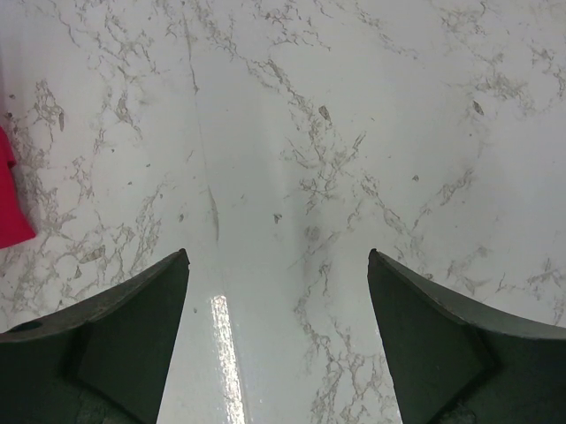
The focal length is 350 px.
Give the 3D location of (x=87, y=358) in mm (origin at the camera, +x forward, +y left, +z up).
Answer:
(72, 41, -31)

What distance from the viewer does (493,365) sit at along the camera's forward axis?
0.203 ft

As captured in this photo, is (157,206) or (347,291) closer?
(347,291)

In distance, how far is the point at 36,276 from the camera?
1.005 feet

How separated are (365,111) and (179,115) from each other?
0.549 feet

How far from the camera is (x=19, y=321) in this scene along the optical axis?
0.301 m

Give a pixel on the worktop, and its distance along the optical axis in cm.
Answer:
(283, 132), 30.3 cm

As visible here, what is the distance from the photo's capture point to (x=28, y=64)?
0.344 meters

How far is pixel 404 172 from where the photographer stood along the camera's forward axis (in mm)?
286

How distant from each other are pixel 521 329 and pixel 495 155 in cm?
25.7

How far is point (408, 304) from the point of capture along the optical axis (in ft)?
0.336

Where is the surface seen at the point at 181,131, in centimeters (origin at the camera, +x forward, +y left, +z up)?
(31.4, 9.1, 7.4)

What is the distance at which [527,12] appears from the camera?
29.8cm

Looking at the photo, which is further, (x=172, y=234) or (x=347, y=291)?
(x=172, y=234)

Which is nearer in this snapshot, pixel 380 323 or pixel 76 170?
pixel 380 323

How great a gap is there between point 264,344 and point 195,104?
0.719 ft

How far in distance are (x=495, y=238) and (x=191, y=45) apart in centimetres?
31.8

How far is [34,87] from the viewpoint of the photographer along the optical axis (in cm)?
33.9
